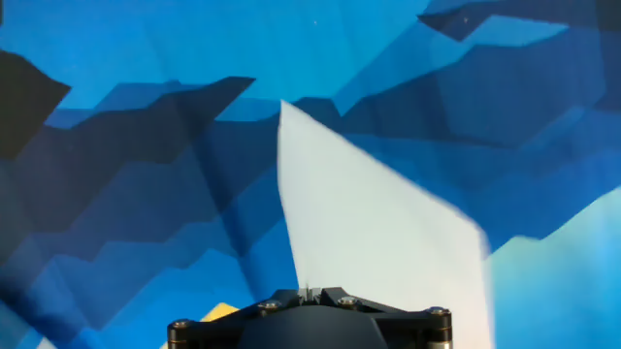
the point at <560, 143> camera range: 45.1 cm
depth reading for the point at <15, 122>: 46.7 cm
the point at <193, 90> distance from viewpoint: 45.0 cm
viewer distance to the point at <590, 177>: 45.8 cm
